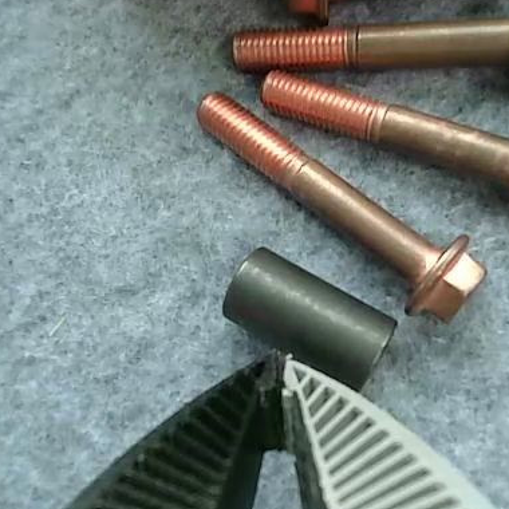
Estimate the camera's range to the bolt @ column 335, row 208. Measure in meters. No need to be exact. 0.13 m
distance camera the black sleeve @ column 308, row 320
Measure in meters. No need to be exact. 0.12 m
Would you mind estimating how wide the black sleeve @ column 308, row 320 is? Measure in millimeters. 17 mm
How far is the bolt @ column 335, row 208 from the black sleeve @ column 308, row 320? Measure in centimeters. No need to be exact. 3 cm
